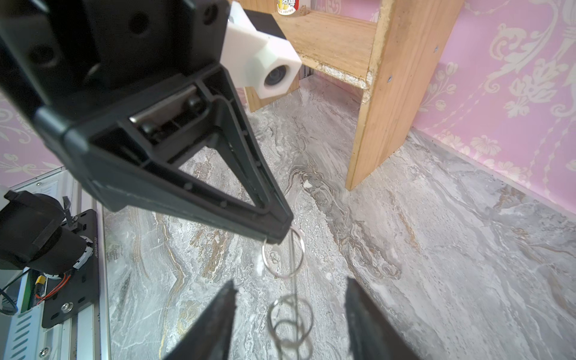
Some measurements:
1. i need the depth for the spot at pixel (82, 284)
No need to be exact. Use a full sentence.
The spot at pixel (82, 284) has a depth from the camera of 333 mm.
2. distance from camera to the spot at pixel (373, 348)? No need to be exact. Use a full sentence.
In camera coordinates, the spot at pixel (373, 348) has a depth of 64 mm.
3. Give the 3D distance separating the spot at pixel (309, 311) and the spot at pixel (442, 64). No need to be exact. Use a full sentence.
Measured point to point, the spot at pixel (309, 311) and the spot at pixel (442, 64) are 527 mm apart.
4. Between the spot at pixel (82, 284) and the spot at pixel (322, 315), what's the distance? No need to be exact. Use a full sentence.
Measured in 3D, the distance from the spot at pixel (82, 284) to the spot at pixel (322, 315) is 391 mm.
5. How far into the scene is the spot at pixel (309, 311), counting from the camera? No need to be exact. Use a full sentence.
The camera is separated from the spot at pixel (309, 311) by 295 mm.
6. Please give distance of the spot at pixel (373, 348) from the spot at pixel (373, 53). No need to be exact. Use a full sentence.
The distance separating the spot at pixel (373, 348) and the spot at pixel (373, 53) is roughly 267 mm.
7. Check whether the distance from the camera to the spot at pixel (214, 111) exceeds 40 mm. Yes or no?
Yes.
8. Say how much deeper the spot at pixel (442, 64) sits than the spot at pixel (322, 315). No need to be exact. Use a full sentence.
The spot at pixel (442, 64) is more remote from the camera than the spot at pixel (322, 315) by 145 mm.
